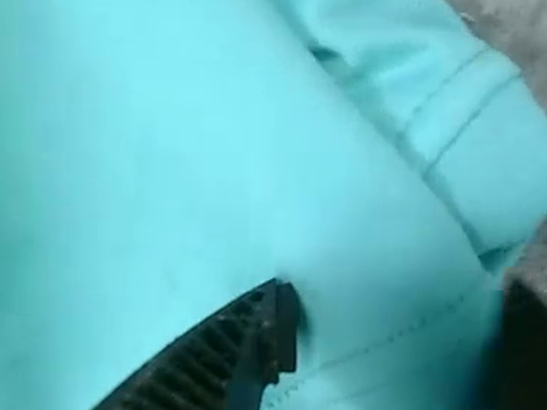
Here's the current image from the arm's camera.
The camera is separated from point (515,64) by 5 in.
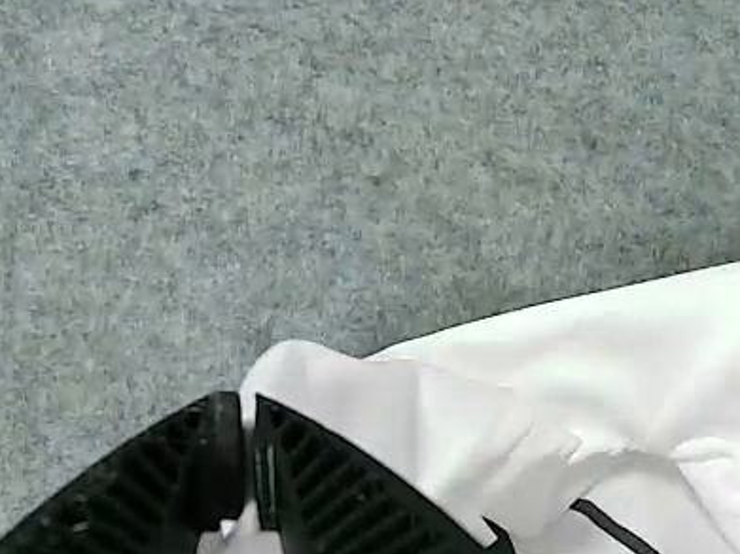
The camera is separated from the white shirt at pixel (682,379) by 9 in.
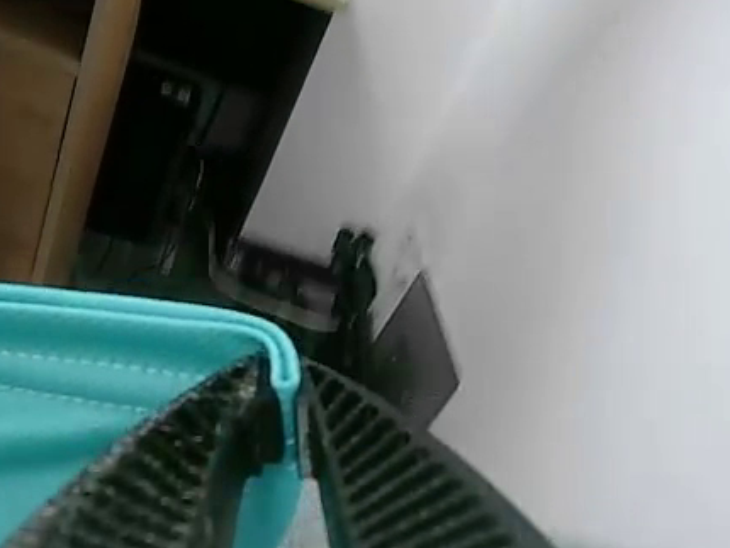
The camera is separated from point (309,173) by 48 in.
